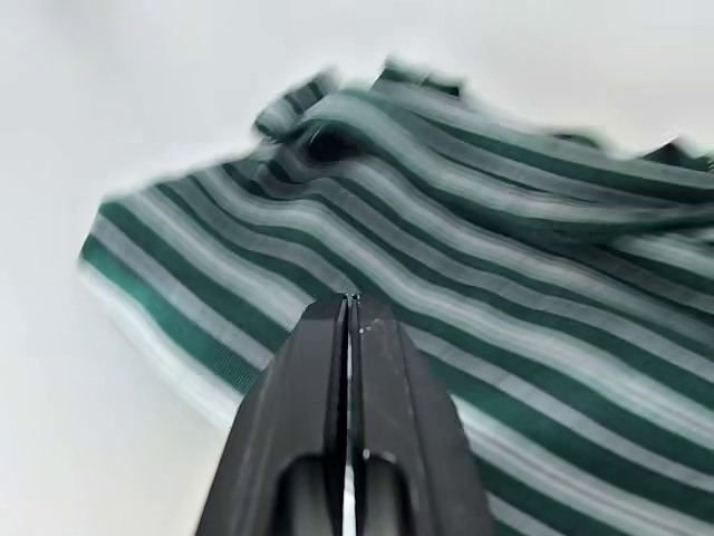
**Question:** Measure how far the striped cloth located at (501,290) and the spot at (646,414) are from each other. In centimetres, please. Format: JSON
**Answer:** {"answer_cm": 7.0}

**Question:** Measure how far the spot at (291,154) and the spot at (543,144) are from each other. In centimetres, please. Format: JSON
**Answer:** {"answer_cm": 13.5}

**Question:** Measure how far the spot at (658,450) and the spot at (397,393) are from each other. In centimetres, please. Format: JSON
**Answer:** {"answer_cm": 12.6}

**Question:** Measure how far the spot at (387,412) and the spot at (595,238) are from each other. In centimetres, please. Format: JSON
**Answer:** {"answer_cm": 16.7}

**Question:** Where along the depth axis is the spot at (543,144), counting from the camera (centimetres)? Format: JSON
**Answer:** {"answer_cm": 18.3}

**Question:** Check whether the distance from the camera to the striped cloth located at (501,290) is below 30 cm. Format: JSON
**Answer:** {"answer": true}

